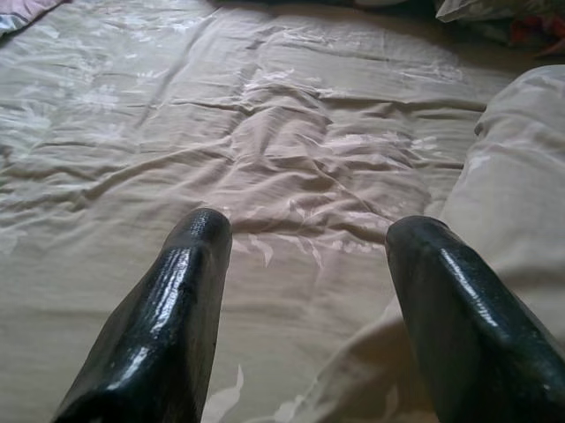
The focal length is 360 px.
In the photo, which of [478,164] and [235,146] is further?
[235,146]

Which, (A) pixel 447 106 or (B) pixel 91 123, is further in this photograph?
(A) pixel 447 106

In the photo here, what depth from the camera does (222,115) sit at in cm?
57.3

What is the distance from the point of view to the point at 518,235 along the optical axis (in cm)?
29.0

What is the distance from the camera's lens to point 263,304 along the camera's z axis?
351 millimetres

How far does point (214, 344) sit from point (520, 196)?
1.159ft

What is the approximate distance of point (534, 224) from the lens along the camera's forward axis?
30.3cm

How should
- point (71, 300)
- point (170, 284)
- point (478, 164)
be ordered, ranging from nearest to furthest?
point (170, 284) → point (71, 300) → point (478, 164)

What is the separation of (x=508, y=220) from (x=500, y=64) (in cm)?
64.0

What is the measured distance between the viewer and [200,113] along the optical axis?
0.57m

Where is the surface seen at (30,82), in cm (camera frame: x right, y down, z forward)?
(-43.2, -21.9, 60.2)

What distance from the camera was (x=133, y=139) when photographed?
0.52m

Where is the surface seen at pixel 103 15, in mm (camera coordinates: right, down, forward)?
(-415, -452, 814)

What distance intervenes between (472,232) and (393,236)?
253 mm

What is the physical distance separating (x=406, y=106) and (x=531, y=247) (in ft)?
1.35

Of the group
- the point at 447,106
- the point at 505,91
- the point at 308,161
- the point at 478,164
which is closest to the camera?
the point at 478,164

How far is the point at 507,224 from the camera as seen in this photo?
30.4cm

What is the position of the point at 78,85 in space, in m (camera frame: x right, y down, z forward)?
(-0.356, -0.218, 0.612)

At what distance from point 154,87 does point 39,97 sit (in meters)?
0.18

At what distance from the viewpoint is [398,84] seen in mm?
684

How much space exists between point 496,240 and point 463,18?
0.73 m

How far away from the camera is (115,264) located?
370 millimetres

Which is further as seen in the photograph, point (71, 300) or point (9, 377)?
point (71, 300)
